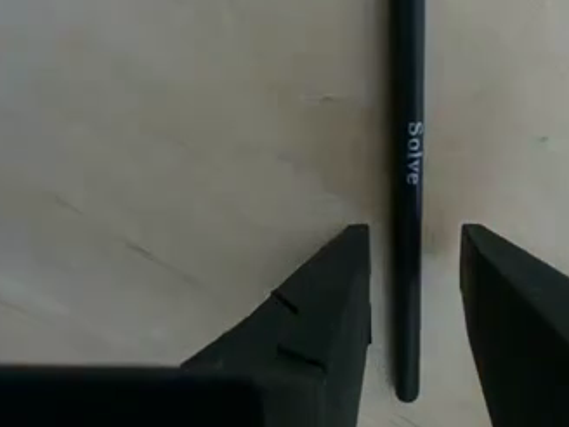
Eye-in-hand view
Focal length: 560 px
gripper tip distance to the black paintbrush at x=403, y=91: 3.1 cm
